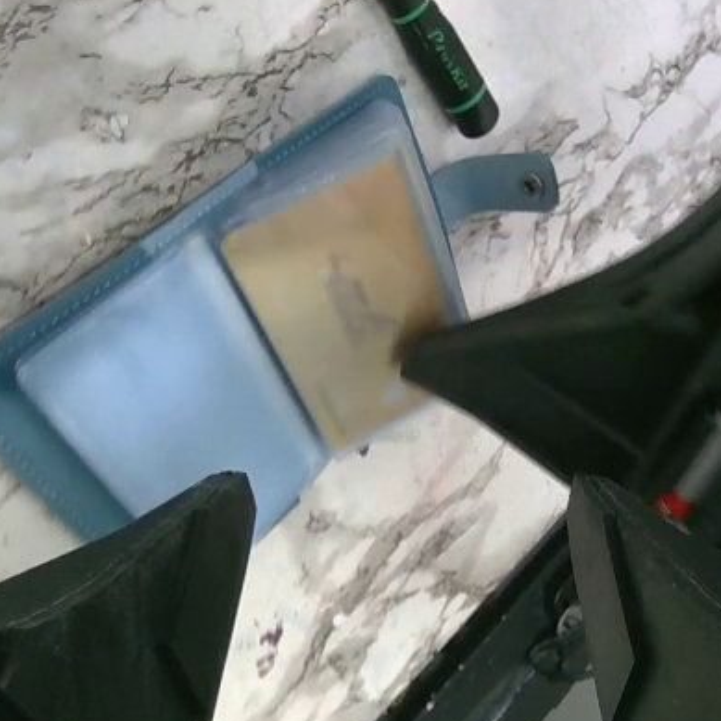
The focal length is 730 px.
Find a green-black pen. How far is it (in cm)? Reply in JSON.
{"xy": [432, 43], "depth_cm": 22.7}
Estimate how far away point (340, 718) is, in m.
0.317
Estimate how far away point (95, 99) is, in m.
0.172
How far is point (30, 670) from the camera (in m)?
0.072
